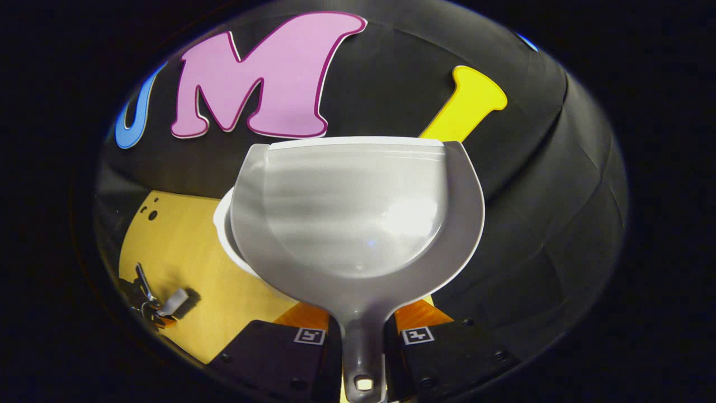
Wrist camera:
Input: Compute the depth of the point at (435, 321) in camera coordinates. Answer in m.
Output: By my estimate, the point at (435, 321) is 0.07 m from the camera.
